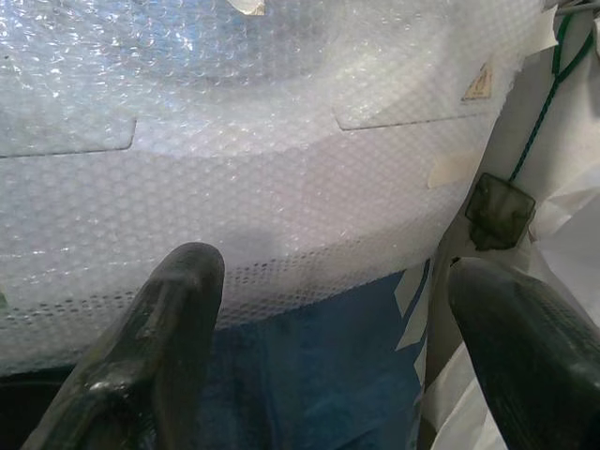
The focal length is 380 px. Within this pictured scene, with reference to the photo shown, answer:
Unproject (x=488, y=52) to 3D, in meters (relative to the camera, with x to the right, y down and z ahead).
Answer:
(0.161, -0.149, 0.323)

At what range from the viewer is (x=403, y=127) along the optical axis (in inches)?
12.62

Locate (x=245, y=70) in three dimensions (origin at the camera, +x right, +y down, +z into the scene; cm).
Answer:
(-3.6, -9.7, 23.6)

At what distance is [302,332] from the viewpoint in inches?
15.42

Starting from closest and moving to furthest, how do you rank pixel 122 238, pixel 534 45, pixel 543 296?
pixel 543 296 < pixel 122 238 < pixel 534 45

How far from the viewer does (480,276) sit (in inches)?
3.31

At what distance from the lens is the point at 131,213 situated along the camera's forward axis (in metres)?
0.246

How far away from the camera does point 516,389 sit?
2.83 inches

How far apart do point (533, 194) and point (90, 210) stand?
0.488 meters

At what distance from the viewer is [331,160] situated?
29.6 centimetres

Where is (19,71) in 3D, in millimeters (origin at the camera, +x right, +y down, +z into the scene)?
(-142, -78, 189)

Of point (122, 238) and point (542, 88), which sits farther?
point (542, 88)

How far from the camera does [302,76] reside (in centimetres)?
25.5

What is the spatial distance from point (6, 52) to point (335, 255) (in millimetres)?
275

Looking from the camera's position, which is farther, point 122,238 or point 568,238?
point 568,238

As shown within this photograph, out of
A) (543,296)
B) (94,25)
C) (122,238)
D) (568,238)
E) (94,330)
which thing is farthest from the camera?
(568,238)

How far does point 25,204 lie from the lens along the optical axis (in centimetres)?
21.8

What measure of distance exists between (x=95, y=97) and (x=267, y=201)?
0.129 meters

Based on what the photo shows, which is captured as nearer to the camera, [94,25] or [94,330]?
[94,25]

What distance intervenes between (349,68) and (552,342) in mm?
247

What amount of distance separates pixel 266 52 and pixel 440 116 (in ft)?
0.585

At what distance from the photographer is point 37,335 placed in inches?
10.60
